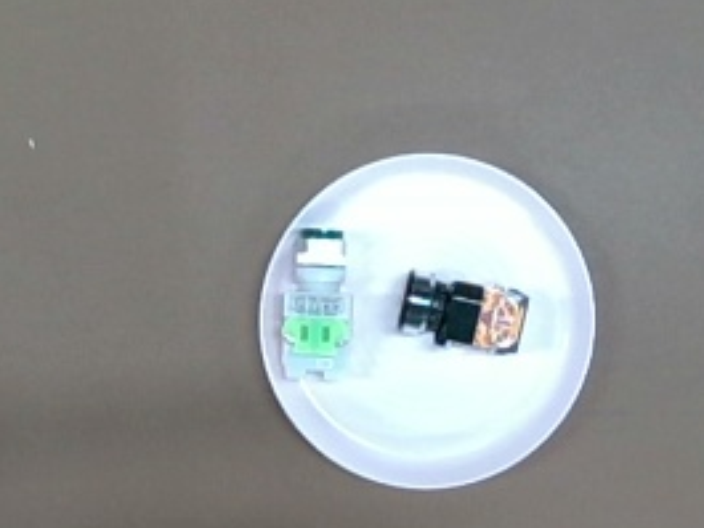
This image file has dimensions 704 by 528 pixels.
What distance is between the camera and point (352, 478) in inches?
23.15

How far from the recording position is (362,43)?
1.939 ft

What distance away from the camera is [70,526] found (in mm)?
595

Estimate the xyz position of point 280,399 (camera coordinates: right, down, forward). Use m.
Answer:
(-0.040, 0.077, 0.578)

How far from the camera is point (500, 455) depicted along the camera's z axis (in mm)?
574

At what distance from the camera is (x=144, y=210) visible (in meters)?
0.60

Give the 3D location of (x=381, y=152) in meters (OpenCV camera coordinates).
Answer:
(0.017, -0.061, 0.590)

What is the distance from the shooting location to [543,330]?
1.900 ft

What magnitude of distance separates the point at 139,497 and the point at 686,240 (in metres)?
0.35

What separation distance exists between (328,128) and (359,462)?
0.619 ft

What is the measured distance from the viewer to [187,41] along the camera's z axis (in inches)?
23.46

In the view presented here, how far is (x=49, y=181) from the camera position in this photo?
23.56 inches

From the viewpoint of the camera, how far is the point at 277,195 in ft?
1.94

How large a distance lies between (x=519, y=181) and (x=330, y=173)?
0.345ft

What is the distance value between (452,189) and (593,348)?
12.0cm

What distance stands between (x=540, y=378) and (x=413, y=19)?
8.30 inches

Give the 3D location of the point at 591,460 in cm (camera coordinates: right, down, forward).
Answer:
(13.8, 11.3, 58.1)

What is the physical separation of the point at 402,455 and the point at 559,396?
0.09 metres
